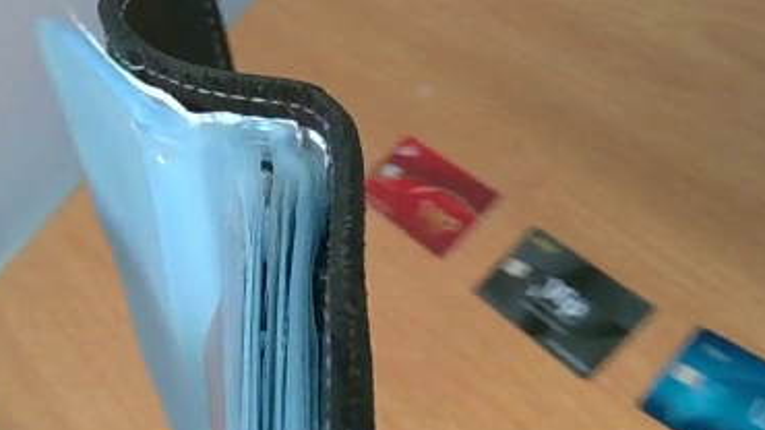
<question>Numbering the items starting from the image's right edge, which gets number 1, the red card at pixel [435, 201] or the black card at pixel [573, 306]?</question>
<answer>the black card</answer>
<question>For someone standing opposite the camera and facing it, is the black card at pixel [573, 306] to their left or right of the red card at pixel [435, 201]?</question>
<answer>left</answer>
